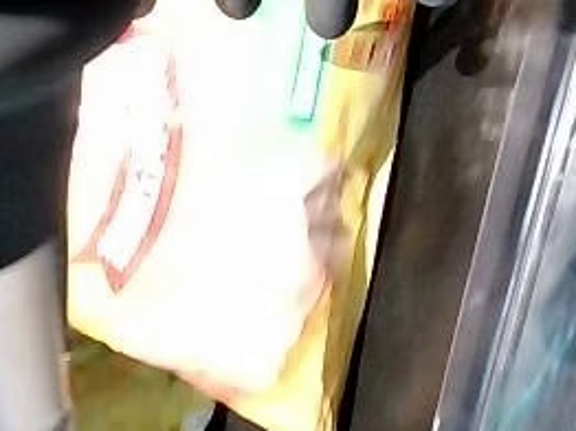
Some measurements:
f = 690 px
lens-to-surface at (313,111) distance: 9 in.
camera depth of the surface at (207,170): 10 in.
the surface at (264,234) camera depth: 10 in.
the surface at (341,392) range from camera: 10 in.
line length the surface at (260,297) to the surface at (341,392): 2 in.
